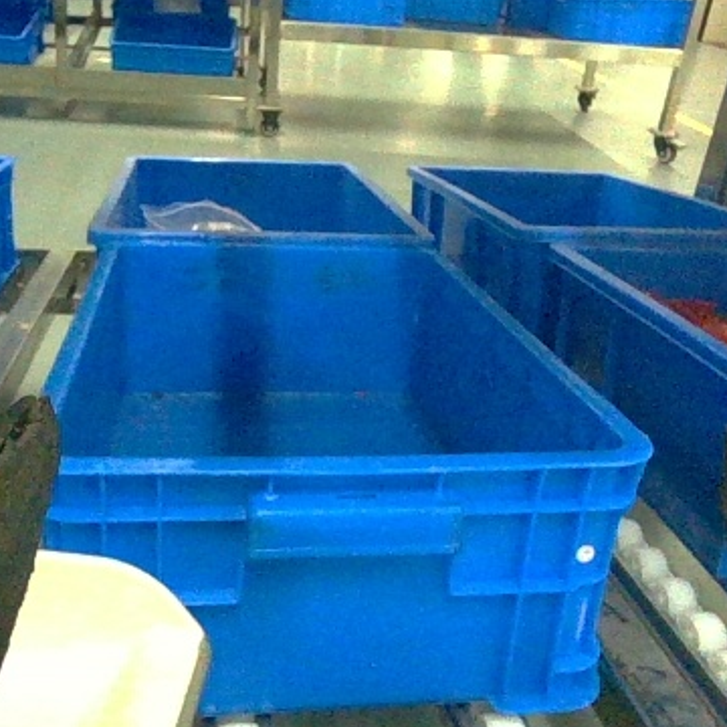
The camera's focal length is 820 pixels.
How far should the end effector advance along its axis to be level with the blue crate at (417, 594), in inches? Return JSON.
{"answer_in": 8.1}
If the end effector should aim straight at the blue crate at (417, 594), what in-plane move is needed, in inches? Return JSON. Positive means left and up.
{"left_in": -2.1, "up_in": -11.5}
